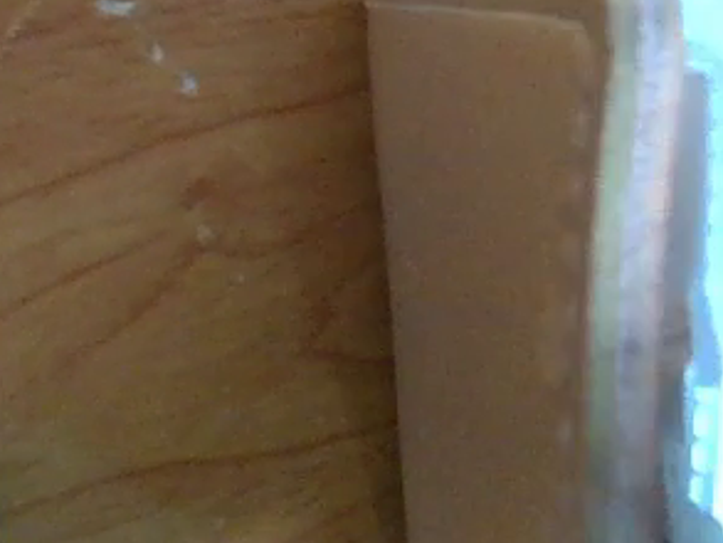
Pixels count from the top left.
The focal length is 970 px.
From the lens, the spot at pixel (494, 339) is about 10 centimetres away.
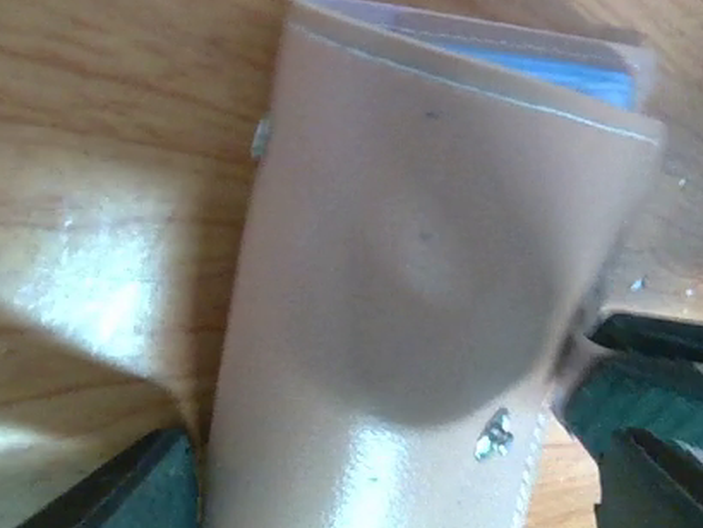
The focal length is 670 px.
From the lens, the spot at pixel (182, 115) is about 8 centimetres away.
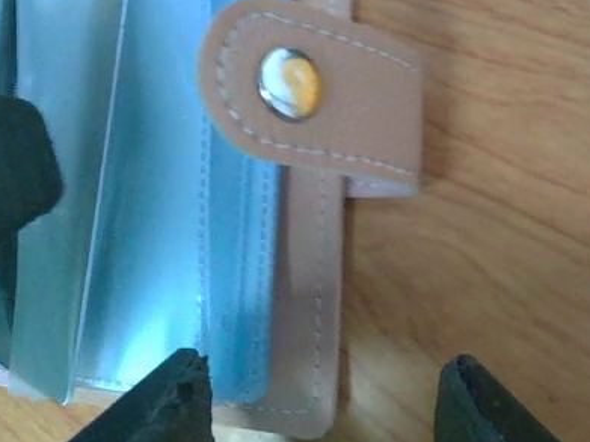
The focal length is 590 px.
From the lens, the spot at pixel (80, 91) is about 11 centimetres away.
